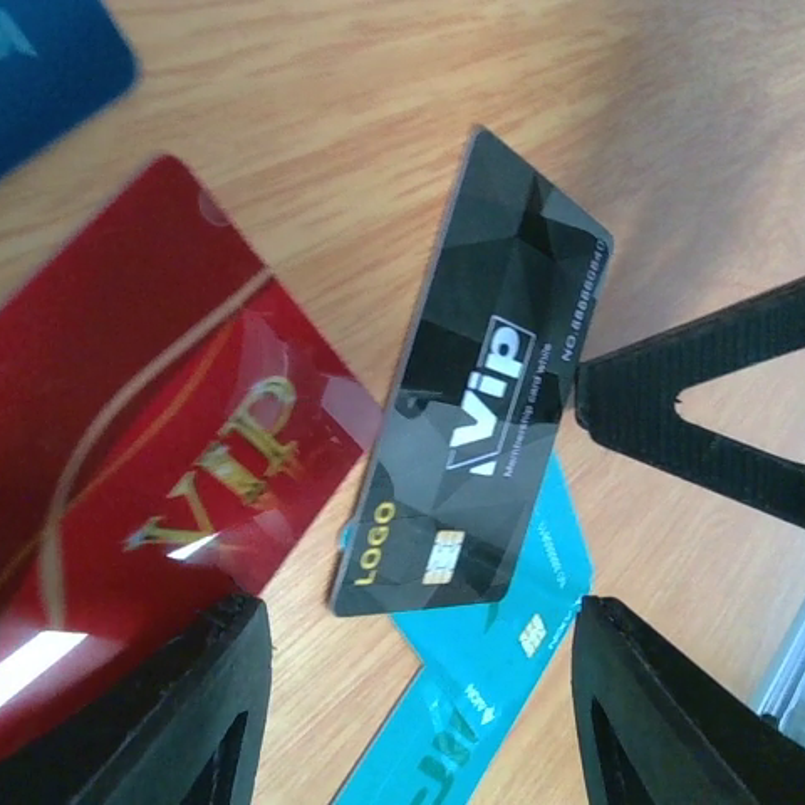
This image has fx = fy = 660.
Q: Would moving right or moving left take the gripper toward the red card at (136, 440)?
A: left
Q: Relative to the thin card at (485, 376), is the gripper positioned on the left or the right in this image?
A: left
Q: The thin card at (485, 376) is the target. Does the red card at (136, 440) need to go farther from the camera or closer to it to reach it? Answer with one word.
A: farther
